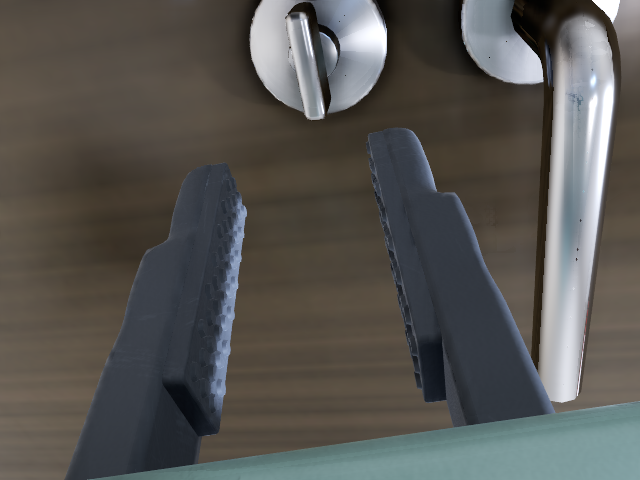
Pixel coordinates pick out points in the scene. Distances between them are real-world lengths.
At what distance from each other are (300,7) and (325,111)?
33 millimetres

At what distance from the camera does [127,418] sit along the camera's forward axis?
0.07m

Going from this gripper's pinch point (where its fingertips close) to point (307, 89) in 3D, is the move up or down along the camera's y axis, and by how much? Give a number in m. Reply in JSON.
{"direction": "up", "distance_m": 0.025}

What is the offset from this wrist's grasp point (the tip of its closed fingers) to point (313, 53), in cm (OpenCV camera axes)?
(0.2, -3.5, 3.0)

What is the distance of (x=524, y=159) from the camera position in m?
0.21

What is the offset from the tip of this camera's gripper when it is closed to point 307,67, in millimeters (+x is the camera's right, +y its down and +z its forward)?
(1, -31, 31)

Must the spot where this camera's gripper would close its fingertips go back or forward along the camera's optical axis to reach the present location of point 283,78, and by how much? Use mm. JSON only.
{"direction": "forward", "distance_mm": 63}

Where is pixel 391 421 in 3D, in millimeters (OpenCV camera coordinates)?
(45, 115, 319)

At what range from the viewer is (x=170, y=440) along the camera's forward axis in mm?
71

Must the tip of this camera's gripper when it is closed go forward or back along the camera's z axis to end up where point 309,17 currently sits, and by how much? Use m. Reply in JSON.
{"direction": "forward", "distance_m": 0.025}

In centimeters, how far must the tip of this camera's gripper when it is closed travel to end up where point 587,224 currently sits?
8.8

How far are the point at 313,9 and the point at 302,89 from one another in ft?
0.09

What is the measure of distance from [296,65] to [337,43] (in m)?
0.03

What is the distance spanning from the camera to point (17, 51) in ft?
0.69

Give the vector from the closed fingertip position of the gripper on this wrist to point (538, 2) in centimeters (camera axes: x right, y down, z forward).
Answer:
(7.0, -4.6, 1.8)

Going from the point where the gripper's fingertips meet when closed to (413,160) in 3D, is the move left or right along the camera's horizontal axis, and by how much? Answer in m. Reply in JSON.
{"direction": "right", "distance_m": 0.023}

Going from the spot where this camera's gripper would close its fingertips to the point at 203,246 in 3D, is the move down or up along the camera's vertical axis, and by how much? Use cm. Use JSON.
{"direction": "down", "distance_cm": 2.6}

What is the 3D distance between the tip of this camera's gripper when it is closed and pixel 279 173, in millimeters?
98

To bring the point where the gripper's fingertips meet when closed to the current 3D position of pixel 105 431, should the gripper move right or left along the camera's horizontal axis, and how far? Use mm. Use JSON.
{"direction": "left", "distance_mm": 23}

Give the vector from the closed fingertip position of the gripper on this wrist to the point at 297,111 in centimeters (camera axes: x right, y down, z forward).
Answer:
(-0.5, -2.9, 8.0)
